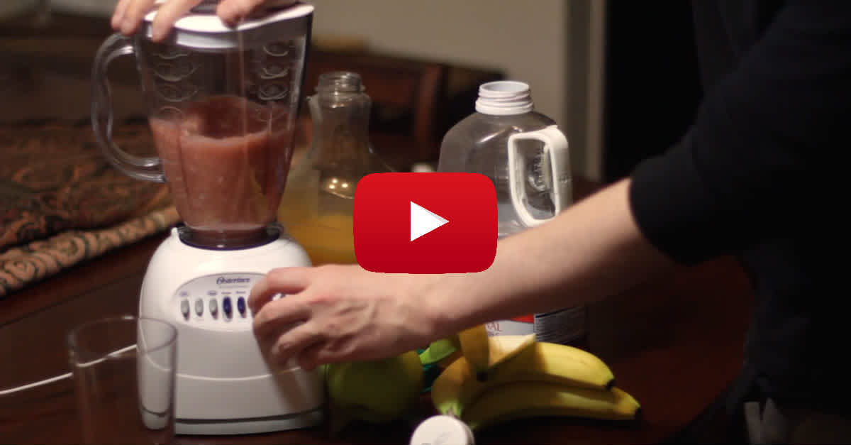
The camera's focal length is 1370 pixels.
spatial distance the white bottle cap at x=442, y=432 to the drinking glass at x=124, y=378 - 0.254m.
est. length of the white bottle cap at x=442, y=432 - 0.047m.
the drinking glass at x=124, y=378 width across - 0.077m.
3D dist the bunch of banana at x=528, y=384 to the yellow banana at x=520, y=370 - 0.017m.
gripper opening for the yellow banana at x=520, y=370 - 0.036m.
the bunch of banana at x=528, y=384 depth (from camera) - 1.187m.
